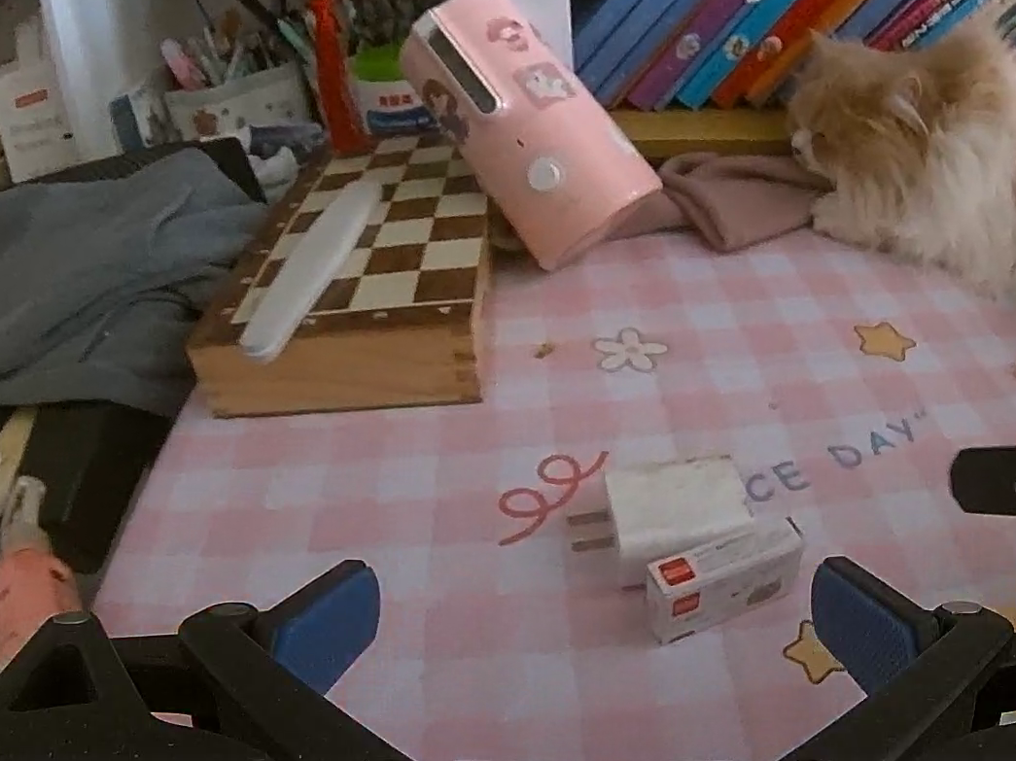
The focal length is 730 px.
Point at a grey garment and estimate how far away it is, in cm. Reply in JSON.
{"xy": [50, 264], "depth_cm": 35.2}
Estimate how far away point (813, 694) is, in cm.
22.5
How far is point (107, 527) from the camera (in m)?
0.293
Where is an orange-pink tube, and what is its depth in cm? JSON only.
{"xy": [25, 591], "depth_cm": 20.6}
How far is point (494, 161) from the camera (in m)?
0.386
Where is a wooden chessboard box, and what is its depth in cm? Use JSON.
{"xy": [364, 296], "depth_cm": 33.7}
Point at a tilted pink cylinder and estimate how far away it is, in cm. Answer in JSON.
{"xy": [527, 140], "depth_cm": 37.6}
